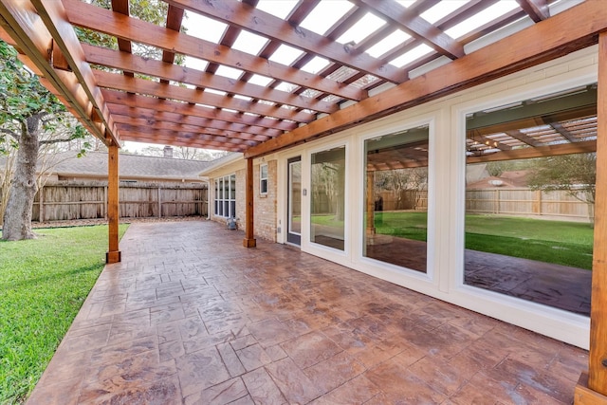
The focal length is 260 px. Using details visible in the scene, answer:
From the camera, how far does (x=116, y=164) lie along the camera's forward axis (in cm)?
496

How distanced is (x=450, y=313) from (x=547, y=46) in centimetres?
254

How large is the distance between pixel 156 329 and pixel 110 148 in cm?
393

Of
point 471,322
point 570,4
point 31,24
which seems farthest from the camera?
point 471,322

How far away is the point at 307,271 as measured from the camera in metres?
4.47

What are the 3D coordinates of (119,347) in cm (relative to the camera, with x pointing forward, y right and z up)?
(226, -158, -124)

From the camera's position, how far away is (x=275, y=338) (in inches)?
94.9

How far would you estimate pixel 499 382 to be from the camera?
184cm

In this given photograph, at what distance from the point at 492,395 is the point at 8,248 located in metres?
9.02

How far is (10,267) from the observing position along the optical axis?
447 centimetres

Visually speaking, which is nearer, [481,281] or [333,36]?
[333,36]

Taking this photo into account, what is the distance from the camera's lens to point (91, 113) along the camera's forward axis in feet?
11.2

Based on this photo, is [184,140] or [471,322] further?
[184,140]

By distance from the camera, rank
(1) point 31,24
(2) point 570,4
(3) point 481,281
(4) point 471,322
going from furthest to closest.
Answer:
(3) point 481,281
(4) point 471,322
(2) point 570,4
(1) point 31,24

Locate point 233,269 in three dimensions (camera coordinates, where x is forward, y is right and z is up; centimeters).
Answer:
(455, -120, -116)

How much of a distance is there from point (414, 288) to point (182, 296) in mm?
3062

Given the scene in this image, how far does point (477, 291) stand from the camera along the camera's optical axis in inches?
116

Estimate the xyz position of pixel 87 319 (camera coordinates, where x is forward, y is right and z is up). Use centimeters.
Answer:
(274, -225, -122)

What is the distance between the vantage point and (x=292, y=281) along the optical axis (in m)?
3.98

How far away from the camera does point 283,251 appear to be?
5996 millimetres

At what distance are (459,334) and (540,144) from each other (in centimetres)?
374

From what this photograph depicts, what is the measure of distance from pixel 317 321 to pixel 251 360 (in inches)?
33.7

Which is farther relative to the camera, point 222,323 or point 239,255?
point 239,255
